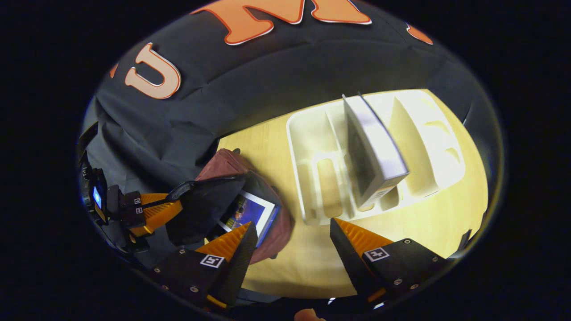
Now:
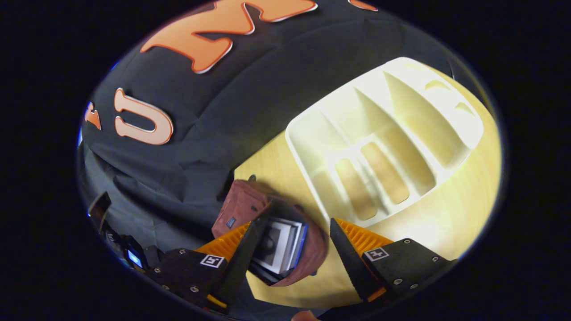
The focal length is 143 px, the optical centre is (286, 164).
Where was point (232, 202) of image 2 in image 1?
[212, 169]
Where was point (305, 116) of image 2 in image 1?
[311, 113]
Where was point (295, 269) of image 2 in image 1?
[258, 249]
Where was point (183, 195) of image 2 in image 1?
[163, 152]
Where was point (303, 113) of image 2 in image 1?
[310, 110]
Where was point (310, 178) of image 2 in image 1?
[296, 166]
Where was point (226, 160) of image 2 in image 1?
[216, 128]
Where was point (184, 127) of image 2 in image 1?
[189, 88]
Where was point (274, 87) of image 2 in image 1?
[291, 75]
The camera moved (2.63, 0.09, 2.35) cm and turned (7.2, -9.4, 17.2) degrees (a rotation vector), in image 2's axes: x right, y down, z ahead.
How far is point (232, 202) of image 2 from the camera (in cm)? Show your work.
In image 1: (212, 169)
Lens distortion: too large to triangulate
Depth ≈ 43.0 cm
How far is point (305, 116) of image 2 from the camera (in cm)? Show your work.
In image 1: (311, 113)
Lens distortion: too large to triangulate
Depth ≈ 24.5 cm
